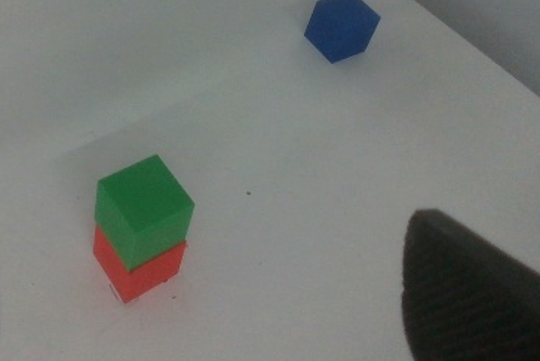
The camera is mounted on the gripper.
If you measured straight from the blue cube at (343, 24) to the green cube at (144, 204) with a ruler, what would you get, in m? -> 0.337 metres.
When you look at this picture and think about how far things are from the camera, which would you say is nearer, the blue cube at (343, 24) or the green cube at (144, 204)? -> The green cube.
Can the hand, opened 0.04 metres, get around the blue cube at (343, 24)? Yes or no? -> No.
